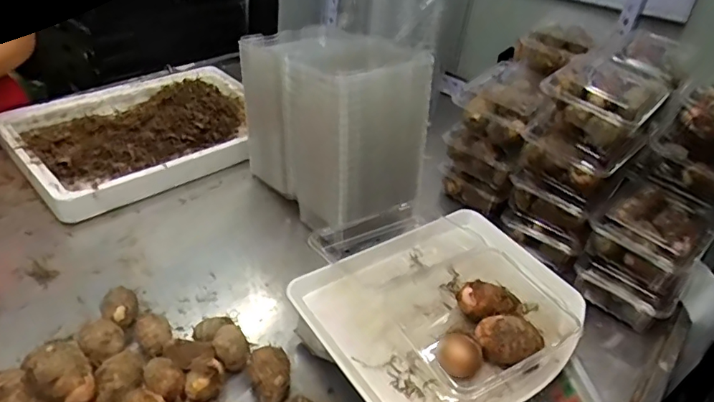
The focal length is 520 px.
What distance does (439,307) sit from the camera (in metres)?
0.58

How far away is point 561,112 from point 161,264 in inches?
23.66

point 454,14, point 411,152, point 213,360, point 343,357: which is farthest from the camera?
point 454,14

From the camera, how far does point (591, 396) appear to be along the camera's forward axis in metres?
0.58

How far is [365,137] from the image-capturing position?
2.304ft

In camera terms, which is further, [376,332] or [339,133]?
[339,133]

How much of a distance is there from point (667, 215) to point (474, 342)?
0.46 meters

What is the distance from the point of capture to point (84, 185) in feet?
2.75

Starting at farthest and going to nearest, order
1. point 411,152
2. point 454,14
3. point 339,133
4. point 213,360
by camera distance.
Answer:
point 454,14 → point 411,152 → point 339,133 → point 213,360

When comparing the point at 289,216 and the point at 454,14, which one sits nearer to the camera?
the point at 289,216

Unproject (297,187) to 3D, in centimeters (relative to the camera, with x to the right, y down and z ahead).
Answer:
(-9.4, -2.2, 81.3)

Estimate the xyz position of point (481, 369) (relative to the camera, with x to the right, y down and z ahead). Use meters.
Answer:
(0.122, 0.165, 0.506)

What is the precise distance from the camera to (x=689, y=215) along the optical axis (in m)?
0.76

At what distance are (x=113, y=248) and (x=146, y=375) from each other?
26.5 centimetres

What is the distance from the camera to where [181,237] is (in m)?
0.80

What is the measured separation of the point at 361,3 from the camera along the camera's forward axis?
3.598 feet

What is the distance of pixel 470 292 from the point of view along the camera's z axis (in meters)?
0.55

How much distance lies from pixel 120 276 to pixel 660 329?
0.75 m

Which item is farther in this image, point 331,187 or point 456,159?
point 456,159

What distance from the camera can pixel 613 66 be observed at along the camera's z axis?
2.468 feet

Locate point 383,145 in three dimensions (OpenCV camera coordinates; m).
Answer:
(0.038, -0.078, 0.729)

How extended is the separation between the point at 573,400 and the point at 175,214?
629mm

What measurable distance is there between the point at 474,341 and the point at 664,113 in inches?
19.08
